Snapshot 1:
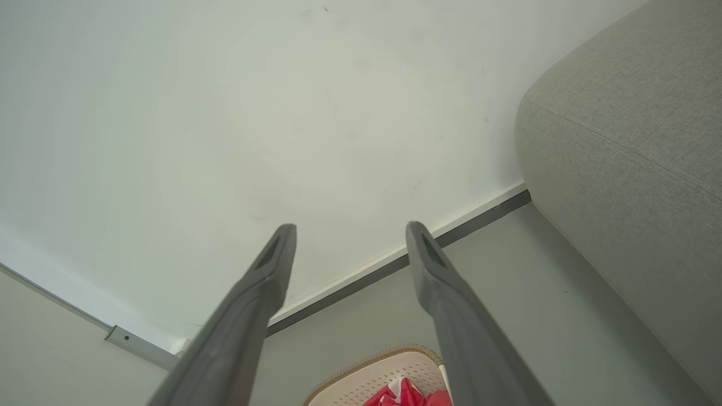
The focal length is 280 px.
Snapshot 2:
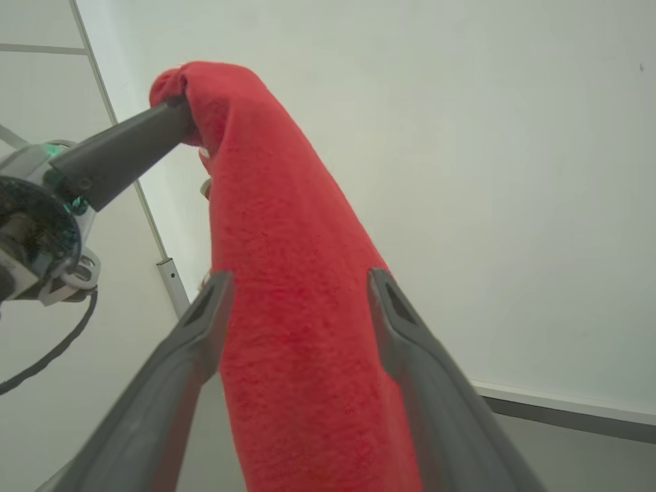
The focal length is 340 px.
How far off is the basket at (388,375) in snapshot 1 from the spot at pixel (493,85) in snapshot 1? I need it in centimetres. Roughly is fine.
Just about 57cm.
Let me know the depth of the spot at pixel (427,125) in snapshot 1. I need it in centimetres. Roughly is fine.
Maybe 55cm.
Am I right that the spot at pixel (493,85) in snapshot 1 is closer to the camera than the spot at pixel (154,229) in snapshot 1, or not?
Yes.
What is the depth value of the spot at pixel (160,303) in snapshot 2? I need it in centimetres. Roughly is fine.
84cm, roughly.
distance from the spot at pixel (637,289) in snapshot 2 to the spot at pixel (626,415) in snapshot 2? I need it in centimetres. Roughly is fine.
roughly 23cm
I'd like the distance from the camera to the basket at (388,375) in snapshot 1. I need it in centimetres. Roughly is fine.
About 50cm.
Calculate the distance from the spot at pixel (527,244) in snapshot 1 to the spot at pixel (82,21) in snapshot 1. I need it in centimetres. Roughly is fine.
About 92cm.
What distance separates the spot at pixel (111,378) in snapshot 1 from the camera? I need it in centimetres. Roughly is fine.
70cm or so.
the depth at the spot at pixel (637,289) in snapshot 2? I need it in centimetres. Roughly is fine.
It's about 48cm away.
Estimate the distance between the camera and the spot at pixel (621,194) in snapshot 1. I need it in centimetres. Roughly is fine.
It's roughly 26cm from the lens.
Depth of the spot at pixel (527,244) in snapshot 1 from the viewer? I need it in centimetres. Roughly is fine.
Estimated at 59cm.
